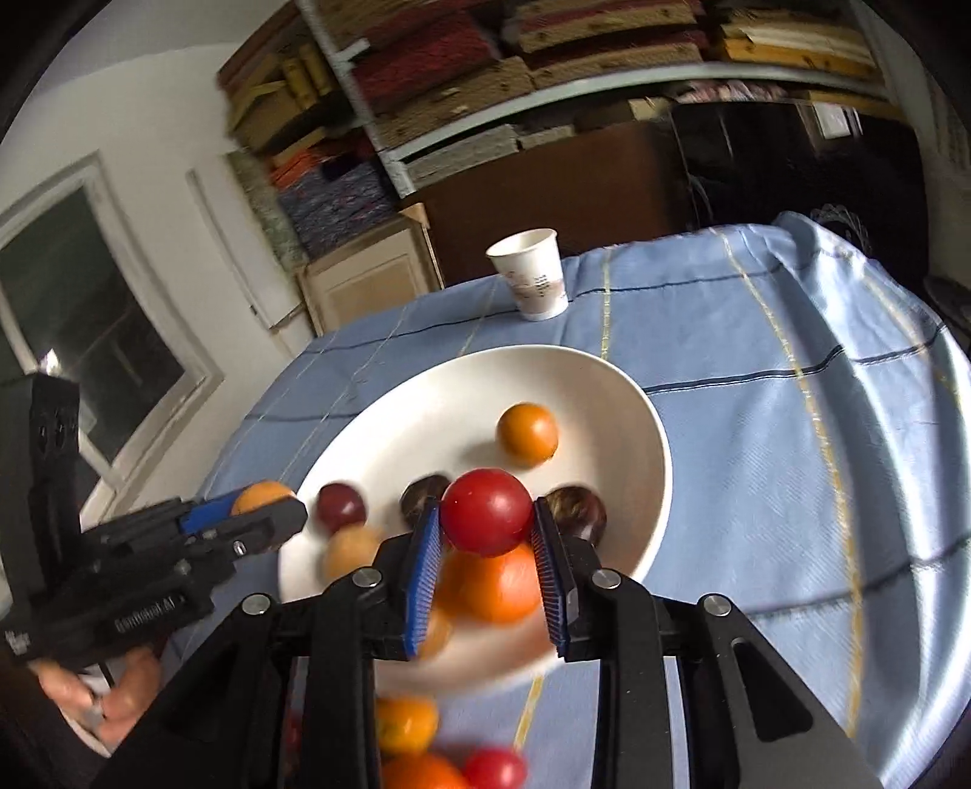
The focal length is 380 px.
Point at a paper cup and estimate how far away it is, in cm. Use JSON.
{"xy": [527, 258], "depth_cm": 33.7}
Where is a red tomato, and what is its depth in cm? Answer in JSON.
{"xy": [487, 508], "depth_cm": 10.9}
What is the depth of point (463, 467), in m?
0.26
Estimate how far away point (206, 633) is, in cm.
22.6
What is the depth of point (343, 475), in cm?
28.6
